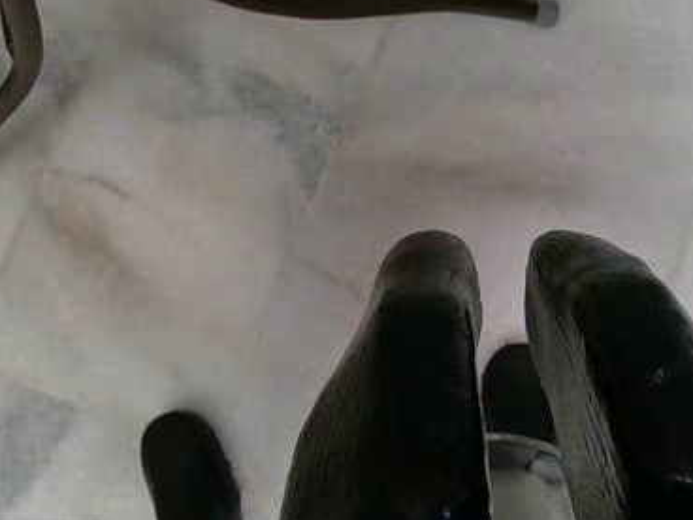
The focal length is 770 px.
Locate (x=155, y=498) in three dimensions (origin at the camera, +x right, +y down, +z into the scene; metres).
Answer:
(-0.162, 0.203, 0.687)

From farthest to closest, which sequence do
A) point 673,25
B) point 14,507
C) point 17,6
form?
point 14,507 > point 673,25 > point 17,6

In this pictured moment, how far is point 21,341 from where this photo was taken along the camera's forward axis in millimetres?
774

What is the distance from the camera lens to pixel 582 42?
0.681 m

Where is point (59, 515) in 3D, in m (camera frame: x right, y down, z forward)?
(-0.259, 0.231, 0.737)

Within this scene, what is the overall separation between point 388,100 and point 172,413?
35.0cm

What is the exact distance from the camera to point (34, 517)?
74.4 centimetres

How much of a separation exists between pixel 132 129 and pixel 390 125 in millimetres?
265

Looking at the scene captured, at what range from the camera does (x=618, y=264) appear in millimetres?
85

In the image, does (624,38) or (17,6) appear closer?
(17,6)

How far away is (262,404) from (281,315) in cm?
8.0

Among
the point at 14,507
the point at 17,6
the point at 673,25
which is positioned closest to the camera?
the point at 17,6

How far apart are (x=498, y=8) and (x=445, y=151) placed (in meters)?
0.138

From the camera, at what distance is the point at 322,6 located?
0.588 m

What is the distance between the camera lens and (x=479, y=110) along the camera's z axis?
694 millimetres

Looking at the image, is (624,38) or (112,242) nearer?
(624,38)

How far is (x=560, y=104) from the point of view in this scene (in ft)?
2.223

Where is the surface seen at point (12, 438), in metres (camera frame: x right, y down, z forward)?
(-0.313, 0.166, 0.762)

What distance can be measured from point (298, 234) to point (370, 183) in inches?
3.24

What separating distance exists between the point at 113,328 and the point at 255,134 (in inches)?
8.98

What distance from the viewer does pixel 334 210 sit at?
71.3 centimetres

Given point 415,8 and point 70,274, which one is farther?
point 70,274

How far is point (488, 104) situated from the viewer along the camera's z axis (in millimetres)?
693
